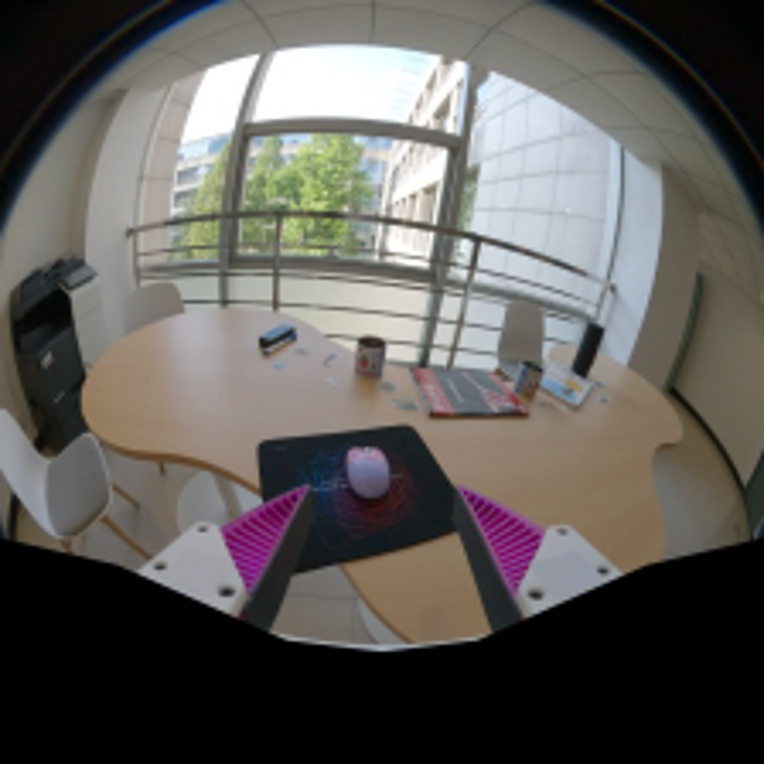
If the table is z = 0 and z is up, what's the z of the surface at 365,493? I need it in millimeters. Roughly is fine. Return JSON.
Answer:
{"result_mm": 21}
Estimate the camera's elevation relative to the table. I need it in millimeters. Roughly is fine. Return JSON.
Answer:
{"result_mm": 372}
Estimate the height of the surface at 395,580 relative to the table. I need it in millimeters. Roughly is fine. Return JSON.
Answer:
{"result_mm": 0}
